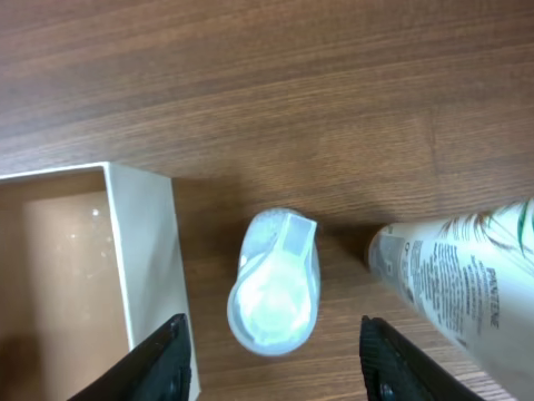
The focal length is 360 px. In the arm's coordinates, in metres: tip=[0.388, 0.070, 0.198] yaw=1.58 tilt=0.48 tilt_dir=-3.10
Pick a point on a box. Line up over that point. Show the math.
Box: at (59, 273)
Going straight down, the gripper lands at: (285, 307)
Offset right in the picture ≈ -0.199 m
Offset up in the picture ≈ -0.019 m (measured parallel to the ground, though from here the point appears above the landing spot)
Picture right, in the arm's axes = (cos(yaw), sin(yaw)) = (cos(1.58), sin(1.58)) = (-0.009, 1.000)
Picture up, in the arm's axes = (-sin(yaw), cos(yaw)) = (-1.000, -0.009)
Move = offset right · picture right + offset up · picture up = -0.199 · (-0.009, 1.000) + (-0.019) · (-1.000, -0.009) = (0.021, -0.199) m
Goal = tip + move = (0.388, 0.070) + (0.021, -0.199) = (0.409, -0.129) m
Length of the move = √(0.021² + (-0.199)²) = 0.200 m
Lined up before the move (within 0.02 m)? 0.200 ≥ 0.02, so no
